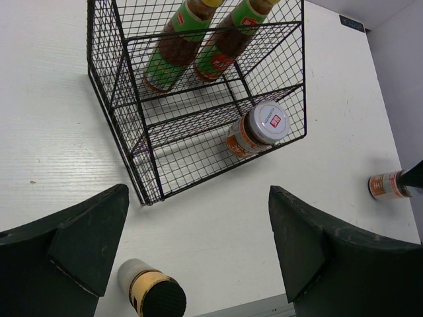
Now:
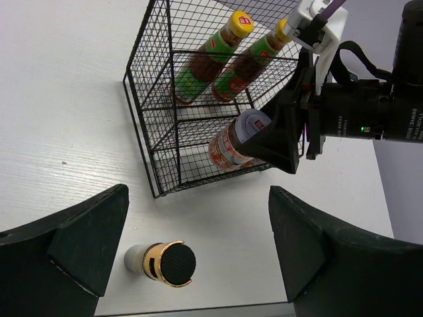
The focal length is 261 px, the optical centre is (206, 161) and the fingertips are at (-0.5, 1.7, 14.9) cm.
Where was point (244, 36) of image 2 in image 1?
[218, 5]
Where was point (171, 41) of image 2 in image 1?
[121, 27]
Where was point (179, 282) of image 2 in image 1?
out of view
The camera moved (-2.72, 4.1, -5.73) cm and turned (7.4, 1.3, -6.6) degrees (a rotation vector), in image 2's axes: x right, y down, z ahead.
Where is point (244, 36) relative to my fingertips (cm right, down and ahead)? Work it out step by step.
In image 1: (218, 5)
Lens distortion: small
Corrected for the turn = (218, 5) rotated by (-7.4, -1.3, 6.6) degrees = (226, 50)
Shift in x = 226 - 244 = -18 px
Pixels from centre = 226 - 206 = 20 px
Depth = (focal length · move right - pixels from centre · move ahead) / shift = (261 · (-2.72) - 20 · (-5.73)) / (-18) = (-709.92 - (-114.6)) / (-18) = -595.32 / (-18) = 33.1 cm
Right of the camera = (x - centre x) · depth / focal length = (244 - 206) · 33.1 / 261 = 4.8 cm
Down from the camera = (y - centre y) · depth / focal length = (36 - 161) · 33.1 / 261 = -15.9 cm
From the fingertips = (right, down, depth) - fingertips = (4.8, -15.9, 33.1) - (-0.5, 1.7, 14.9) = (5.3, -17.6, 18.2) cm
Between the fingers? no
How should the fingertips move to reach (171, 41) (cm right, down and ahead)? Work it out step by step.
In image 1: (121, 27)
Lens distortion: small
Corrected for the turn = (121, 27) rotated by (-7.4, -1.3, 6.6) degrees = (133, 58)
Shift in x = 133 - 171 = -38 px
Pixels from centre = 133 - 206 = -73 px
Depth = (focal length · move right - pixels from centre · move ahead) / shift = (261 · (-2.72) - (-73) · (-5.73)) / (-38) = (-709.92 - 418.29) / (-38) = -1128.21 / (-38) = 29.7 cm
Right of the camera = (x - centre x) · depth / focal length = (171 - 206) · 29.7 / 261 = -4.0 cm
Down from the camera = (y - centre y) · depth / focal length = (41 - 161) · 29.7 / 261 = -13.7 cm
From the fingertips = (right, down, depth) - fingertips = (-4.0, -13.7, 29.7) - (-0.5, 1.7, 14.9) = (-3.5, -15.4, 14.8) cm
Between the fingers? no
